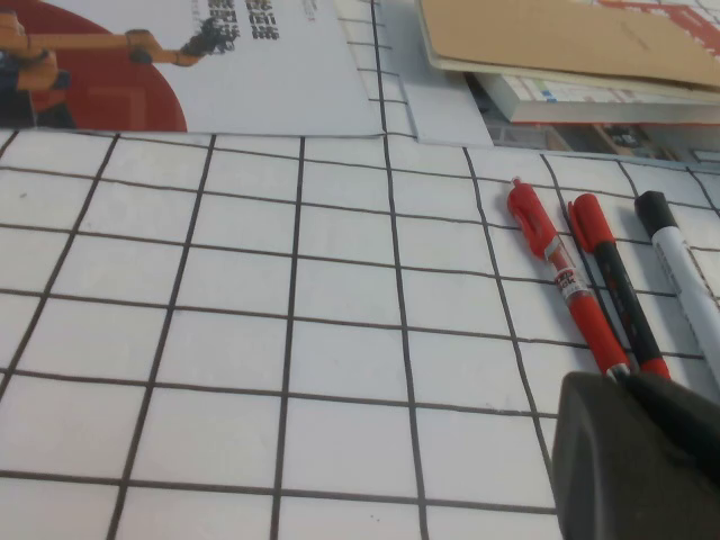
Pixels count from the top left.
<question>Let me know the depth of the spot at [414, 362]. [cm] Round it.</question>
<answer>roughly 28 cm</answer>
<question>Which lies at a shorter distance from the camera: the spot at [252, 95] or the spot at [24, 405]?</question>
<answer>the spot at [24, 405]</answer>
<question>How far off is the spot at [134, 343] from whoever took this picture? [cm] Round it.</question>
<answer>roughly 26 cm</answer>
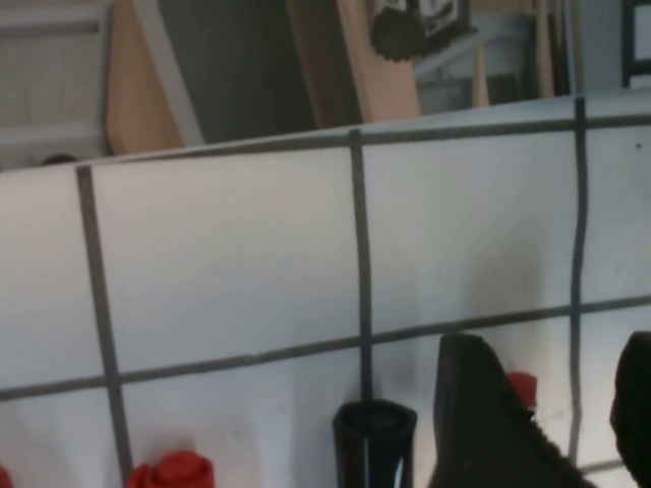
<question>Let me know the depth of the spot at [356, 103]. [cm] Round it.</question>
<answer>roughly 12 cm</answer>
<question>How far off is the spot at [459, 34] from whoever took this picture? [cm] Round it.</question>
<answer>roughly 13 cm</answer>
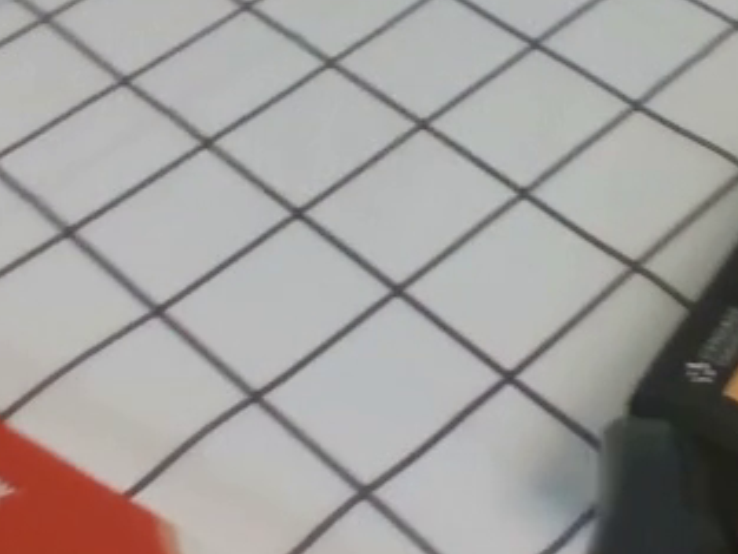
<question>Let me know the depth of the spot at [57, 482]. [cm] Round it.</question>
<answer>roughly 34 cm</answer>
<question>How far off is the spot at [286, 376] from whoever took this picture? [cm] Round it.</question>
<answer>roughly 38 cm</answer>
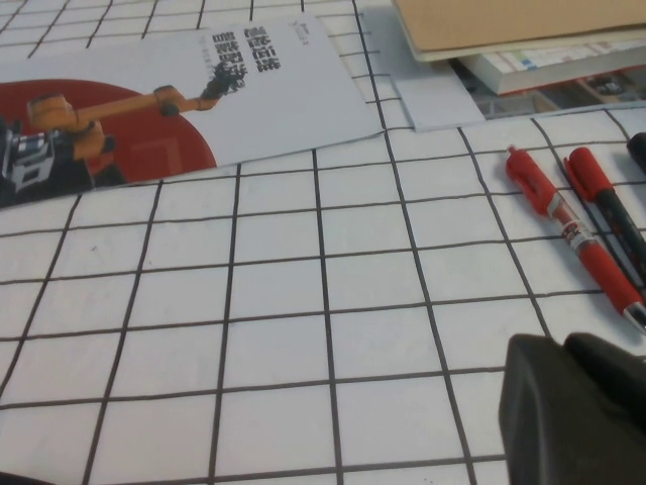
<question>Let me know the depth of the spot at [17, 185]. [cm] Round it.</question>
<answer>roughly 39 cm</answer>
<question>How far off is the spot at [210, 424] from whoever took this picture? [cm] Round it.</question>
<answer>roughly 25 cm</answer>
